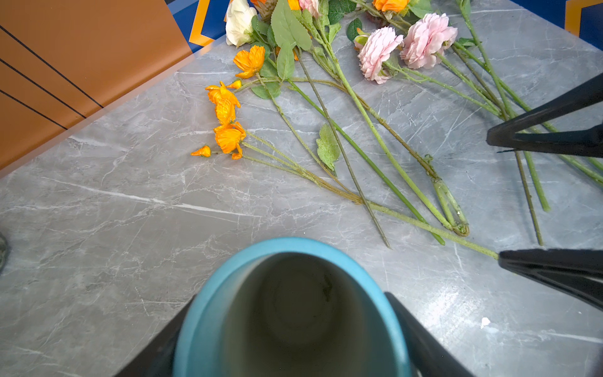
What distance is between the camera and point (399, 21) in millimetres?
373

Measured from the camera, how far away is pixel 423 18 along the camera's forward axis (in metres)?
0.330

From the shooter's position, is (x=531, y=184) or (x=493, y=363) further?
(x=531, y=184)

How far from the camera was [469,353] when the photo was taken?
0.766ft

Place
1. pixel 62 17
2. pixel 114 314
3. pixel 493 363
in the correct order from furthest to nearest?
1. pixel 62 17
2. pixel 114 314
3. pixel 493 363

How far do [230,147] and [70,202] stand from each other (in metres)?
0.271

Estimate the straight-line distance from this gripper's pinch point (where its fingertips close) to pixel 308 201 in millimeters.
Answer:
212

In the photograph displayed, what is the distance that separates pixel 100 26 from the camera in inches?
13.14

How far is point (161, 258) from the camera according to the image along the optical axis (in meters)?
0.290

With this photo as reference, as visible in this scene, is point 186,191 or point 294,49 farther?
point 294,49

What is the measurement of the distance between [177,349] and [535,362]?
36.2cm

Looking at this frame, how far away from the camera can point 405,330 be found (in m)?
0.064

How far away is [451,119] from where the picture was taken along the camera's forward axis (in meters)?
0.330

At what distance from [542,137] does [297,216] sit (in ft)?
0.791

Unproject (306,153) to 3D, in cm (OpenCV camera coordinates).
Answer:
(1.9, -4.4, 32.8)

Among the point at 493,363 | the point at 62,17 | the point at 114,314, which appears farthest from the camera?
the point at 62,17

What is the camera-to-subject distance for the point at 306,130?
34.2 centimetres

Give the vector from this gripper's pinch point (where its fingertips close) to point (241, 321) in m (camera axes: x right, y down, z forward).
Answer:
(-0.024, 0.011, 0.008)

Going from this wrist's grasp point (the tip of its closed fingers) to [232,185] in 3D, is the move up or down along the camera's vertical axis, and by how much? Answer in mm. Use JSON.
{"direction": "up", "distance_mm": 50}

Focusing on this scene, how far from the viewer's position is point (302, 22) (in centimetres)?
37.9

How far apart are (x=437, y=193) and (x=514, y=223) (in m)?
0.102

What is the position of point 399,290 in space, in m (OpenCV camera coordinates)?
(0.129, 0.121, 0.258)

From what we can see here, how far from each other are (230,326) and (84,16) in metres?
0.470

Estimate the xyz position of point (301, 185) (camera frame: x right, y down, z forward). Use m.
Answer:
(0.011, 0.001, 0.312)

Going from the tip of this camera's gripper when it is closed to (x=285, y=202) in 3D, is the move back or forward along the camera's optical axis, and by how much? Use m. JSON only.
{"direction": "forward", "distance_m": 0.210}

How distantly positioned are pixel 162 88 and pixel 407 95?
0.435m

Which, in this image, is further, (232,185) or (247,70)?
(247,70)
